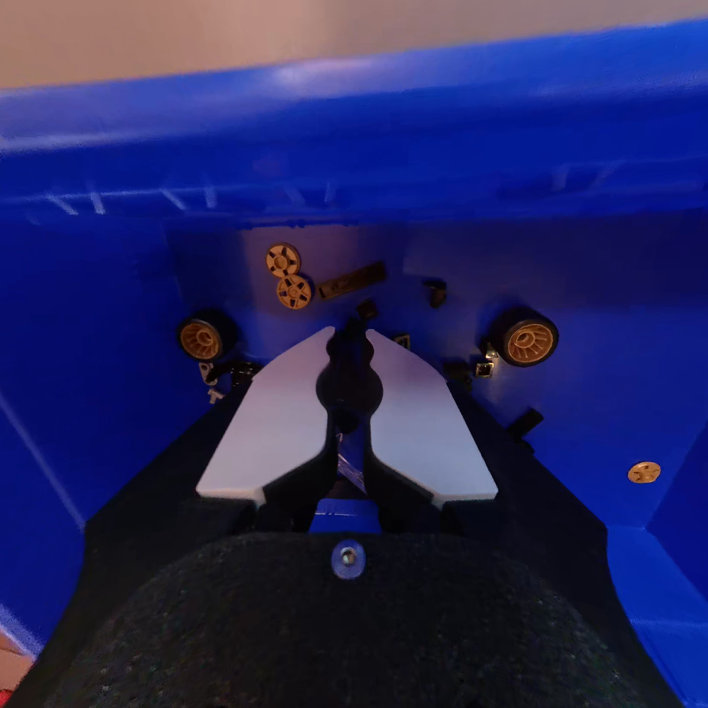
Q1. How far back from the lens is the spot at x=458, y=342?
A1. The range from the camera to the spot at x=458, y=342 is 144 millimetres.

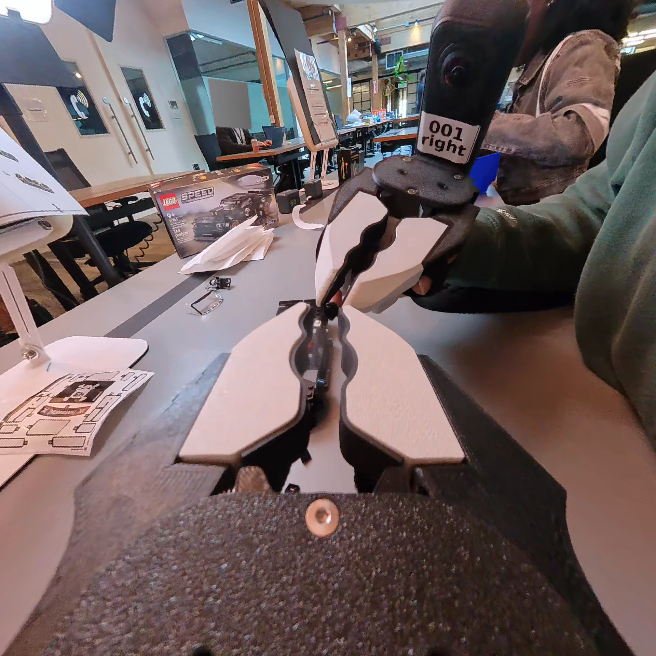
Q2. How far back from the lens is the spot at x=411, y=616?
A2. The range from the camera to the spot at x=411, y=616 is 39 millimetres.

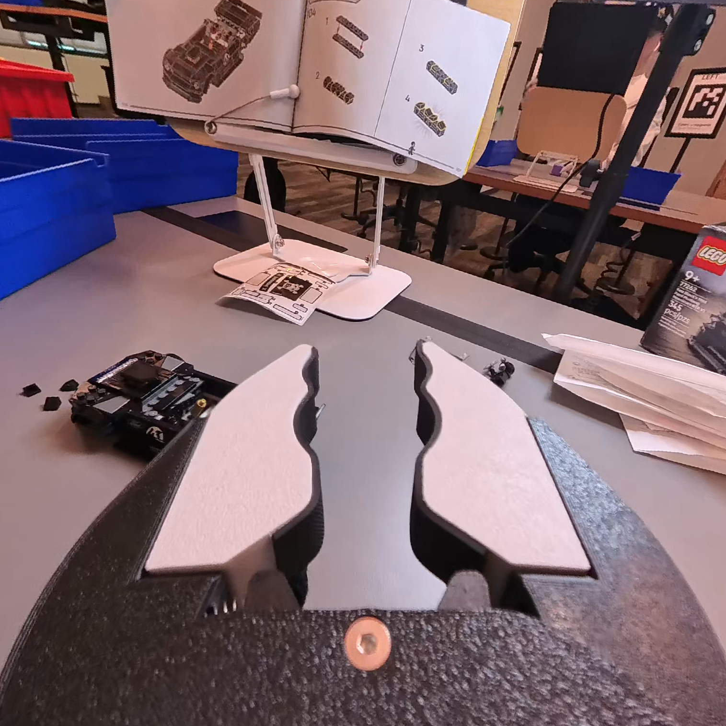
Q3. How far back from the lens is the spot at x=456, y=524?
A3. The range from the camera to the spot at x=456, y=524 is 67 millimetres.

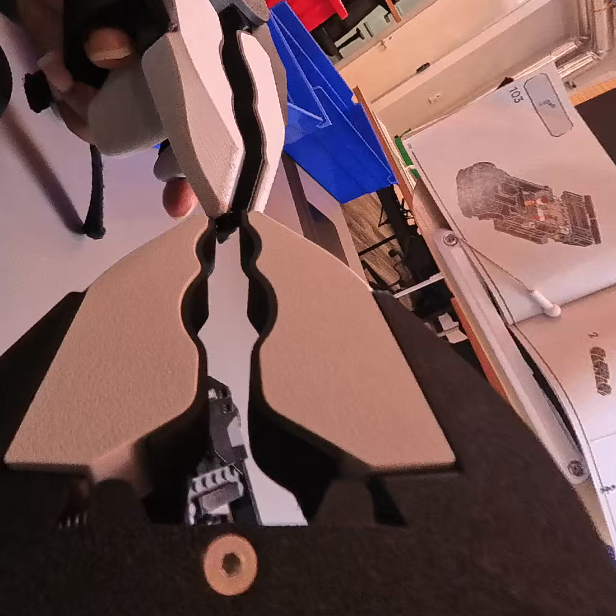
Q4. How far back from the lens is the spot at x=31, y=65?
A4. The range from the camera to the spot at x=31, y=65 is 251 millimetres.

